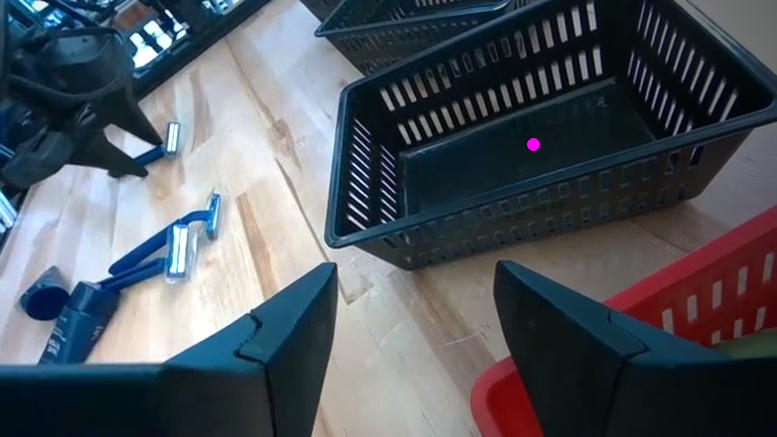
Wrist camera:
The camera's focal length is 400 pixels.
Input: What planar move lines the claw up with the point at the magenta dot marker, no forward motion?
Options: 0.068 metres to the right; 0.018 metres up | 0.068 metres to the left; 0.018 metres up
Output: 0.068 metres to the right; 0.018 metres up
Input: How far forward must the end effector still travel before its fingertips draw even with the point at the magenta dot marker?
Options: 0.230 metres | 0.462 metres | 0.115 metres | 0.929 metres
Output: 0.115 metres
